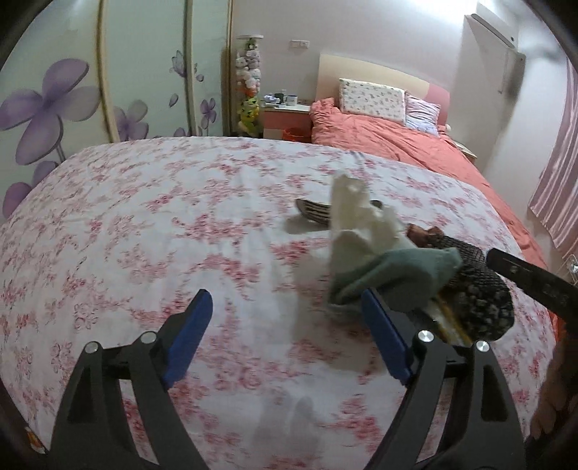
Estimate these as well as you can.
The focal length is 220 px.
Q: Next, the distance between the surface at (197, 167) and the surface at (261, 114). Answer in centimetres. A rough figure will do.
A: 189 centimetres
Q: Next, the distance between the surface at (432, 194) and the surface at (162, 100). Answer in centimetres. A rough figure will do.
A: 137 centimetres
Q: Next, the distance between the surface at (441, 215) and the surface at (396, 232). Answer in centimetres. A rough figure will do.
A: 22 centimetres
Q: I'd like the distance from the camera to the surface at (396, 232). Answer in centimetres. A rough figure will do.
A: 15 centimetres
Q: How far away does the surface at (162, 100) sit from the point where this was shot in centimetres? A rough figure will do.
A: 96 centimetres
